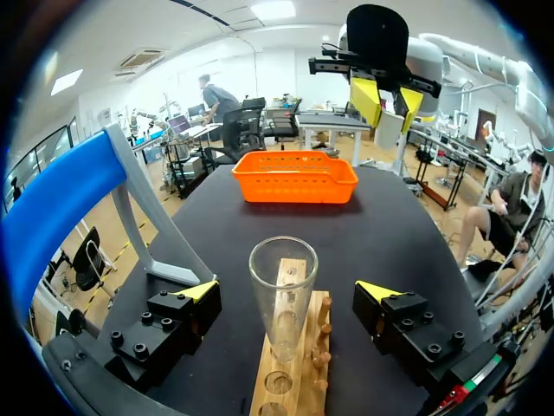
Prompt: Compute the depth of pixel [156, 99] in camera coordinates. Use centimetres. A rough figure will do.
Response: Depth: 349 cm.

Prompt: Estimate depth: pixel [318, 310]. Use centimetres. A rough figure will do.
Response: It's about 21 cm away.

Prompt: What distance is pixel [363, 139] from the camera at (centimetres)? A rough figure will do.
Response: I'd estimate 404 cm.

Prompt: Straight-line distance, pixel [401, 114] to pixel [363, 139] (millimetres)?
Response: I'd say 4723 mm.

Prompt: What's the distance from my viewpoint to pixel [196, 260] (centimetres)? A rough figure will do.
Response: That's 23 cm.

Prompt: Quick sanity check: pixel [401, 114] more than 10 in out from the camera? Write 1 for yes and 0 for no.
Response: 0

